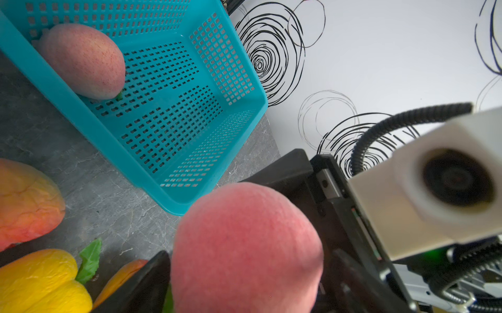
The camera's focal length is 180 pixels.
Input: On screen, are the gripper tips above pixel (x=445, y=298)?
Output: yep
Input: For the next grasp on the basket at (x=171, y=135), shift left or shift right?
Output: left
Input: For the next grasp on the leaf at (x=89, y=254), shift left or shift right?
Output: left
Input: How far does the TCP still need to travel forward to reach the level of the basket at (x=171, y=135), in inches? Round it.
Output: 9in
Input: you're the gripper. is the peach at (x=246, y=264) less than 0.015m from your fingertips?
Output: nope
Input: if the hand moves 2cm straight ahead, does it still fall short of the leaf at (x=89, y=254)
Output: yep
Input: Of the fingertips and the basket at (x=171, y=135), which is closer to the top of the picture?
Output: the basket at (x=171, y=135)
